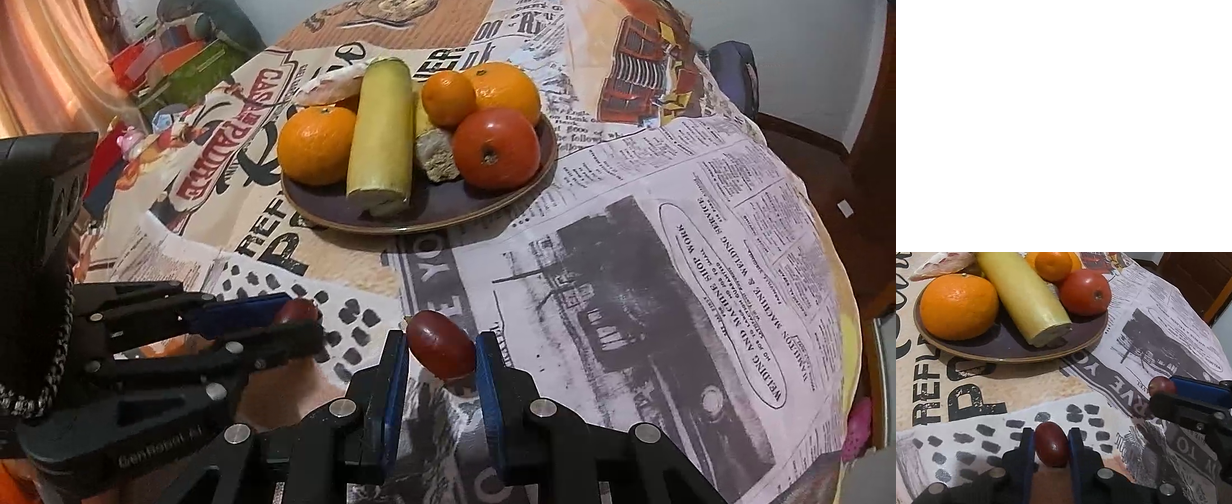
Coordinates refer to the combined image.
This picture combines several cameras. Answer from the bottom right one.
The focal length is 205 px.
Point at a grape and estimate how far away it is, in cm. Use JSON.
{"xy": [1051, 449], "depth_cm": 10.9}
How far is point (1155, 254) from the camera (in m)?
1.662
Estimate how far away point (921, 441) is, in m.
0.110
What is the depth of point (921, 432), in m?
0.113
